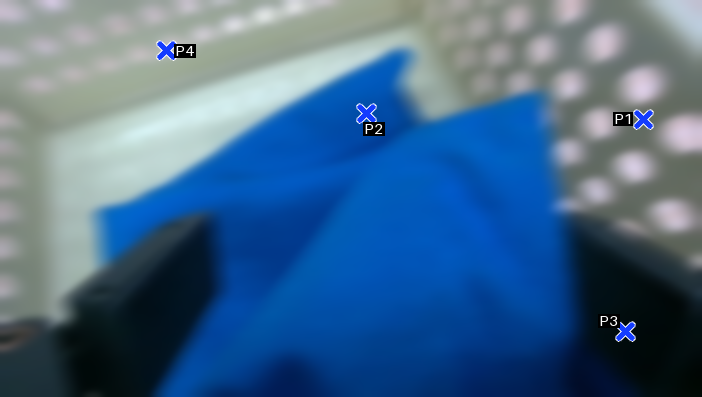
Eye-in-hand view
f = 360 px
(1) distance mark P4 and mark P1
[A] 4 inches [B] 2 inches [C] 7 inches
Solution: [C]
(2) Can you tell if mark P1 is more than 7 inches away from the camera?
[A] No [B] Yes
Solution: [A]
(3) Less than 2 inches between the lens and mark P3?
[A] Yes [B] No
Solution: [B]
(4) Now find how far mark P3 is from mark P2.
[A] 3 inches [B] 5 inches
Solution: [B]
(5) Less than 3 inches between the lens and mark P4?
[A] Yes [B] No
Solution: [B]
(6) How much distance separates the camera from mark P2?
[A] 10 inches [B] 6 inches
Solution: [B]
